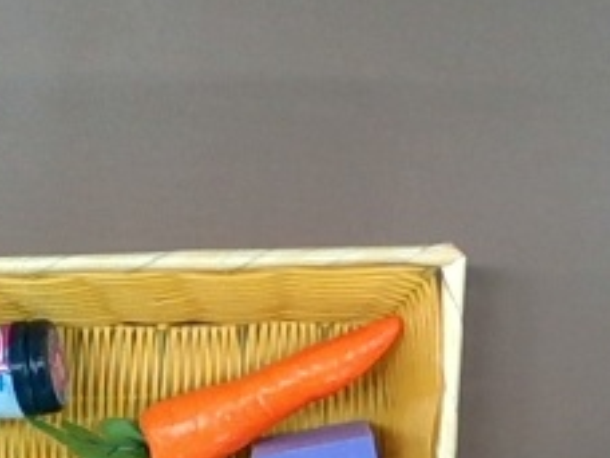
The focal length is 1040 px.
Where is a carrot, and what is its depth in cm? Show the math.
Location: (191, 429)
Edges: (149, 448), (375, 364)
Size in pixels = √((375 - 149)² + (448 - 364)²) = 241 px
True size ≈ 11.7 cm
Distance from the camera = focal length × true size / size in pixels = 1040 × 11.7 / 241 = 50.5 cm
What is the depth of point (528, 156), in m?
0.529
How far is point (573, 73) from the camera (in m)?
0.523
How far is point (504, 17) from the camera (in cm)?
52.0
